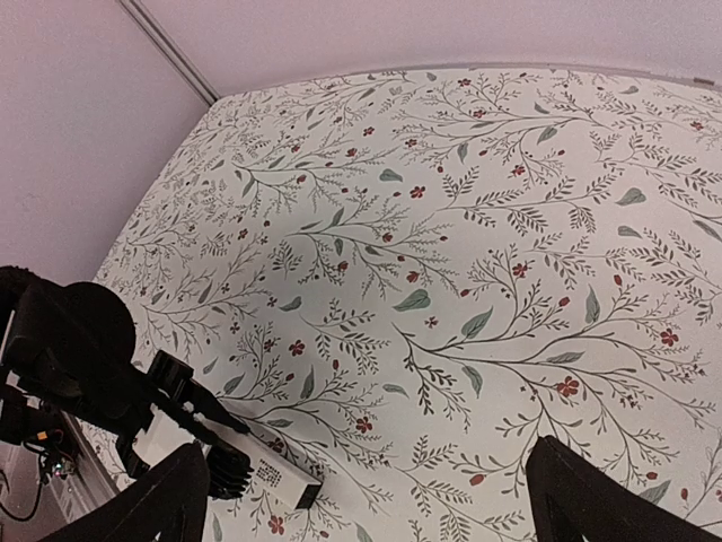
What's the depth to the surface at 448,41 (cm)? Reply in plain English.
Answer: The surface at 448,41 lies at roughly 47.9 centimetres from the camera.
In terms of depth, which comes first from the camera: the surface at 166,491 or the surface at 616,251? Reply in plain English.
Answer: Comparing the surface at 166,491 with the surface at 616,251, the nearer to the camera is the surface at 166,491.
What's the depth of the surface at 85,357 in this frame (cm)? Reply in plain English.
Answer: In camera coordinates, the surface at 85,357 has a depth of 16.4 centimetres.
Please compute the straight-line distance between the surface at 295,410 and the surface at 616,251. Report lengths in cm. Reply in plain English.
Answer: distance from the surface at 295,410 to the surface at 616,251 is roughly 31.4 centimetres
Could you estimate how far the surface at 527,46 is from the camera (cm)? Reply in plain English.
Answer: In this image, the depth of the surface at 527,46 is roughly 42.9 centimetres.
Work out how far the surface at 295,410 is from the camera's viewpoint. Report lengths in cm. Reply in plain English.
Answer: The distance from the camera to the surface at 295,410 is 33.0 centimetres.
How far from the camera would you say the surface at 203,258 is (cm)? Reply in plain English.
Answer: The distance between the camera and the surface at 203,258 comes out to 50.2 centimetres.
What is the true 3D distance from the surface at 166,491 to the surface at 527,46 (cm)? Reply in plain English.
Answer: distance from the surface at 166,491 to the surface at 527,46 is roughly 56.8 centimetres
